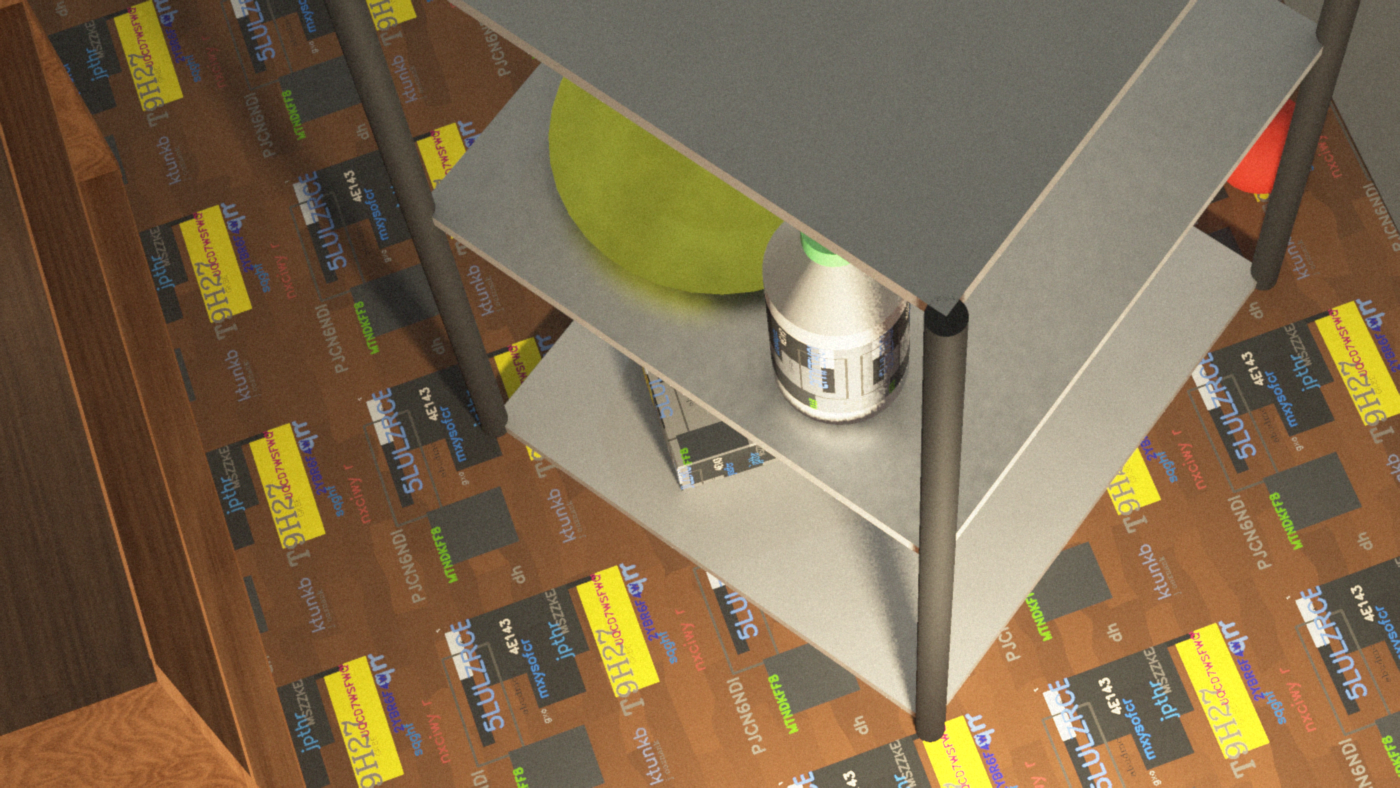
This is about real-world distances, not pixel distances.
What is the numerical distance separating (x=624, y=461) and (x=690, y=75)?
0.588 m

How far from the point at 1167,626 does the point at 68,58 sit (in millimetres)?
766

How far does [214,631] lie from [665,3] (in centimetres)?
65.8

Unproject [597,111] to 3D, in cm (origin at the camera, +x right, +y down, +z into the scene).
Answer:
(-5.1, -14.0, 144.7)

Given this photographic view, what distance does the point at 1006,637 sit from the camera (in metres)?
1.657

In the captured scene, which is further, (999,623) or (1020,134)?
(999,623)

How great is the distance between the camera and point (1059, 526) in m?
1.669

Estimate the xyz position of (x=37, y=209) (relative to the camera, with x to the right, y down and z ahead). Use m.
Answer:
(-0.351, -0.098, 1.549)

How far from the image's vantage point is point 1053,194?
1.427 m

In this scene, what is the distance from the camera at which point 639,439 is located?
1.705 m

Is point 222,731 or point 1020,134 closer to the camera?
point 1020,134

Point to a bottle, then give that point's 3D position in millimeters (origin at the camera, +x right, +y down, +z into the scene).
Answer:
(832, 332), at (58, -27, 1287)

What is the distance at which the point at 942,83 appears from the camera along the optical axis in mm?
1128

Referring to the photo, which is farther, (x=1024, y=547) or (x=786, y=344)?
(x=1024, y=547)

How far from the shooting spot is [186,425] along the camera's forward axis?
172.5 cm

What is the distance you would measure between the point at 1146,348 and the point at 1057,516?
11.7 cm

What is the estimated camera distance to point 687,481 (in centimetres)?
167.9

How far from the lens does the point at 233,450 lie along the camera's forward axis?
5.672ft
